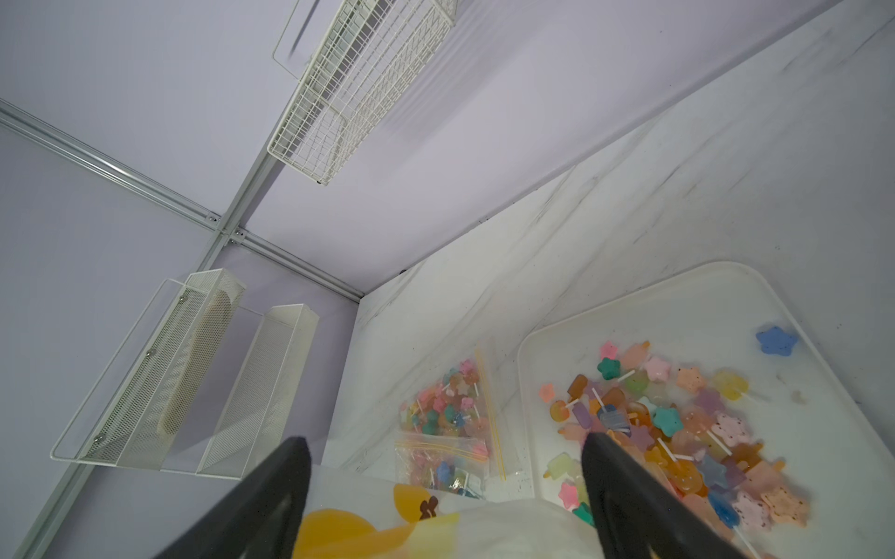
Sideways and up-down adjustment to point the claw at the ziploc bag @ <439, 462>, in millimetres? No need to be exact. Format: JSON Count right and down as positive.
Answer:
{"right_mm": -4, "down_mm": 353}
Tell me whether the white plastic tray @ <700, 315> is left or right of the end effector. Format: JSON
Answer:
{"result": "right"}
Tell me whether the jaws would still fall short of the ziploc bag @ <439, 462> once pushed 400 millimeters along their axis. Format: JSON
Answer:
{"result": false}
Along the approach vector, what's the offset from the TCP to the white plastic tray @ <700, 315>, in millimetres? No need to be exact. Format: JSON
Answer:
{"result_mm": 208}
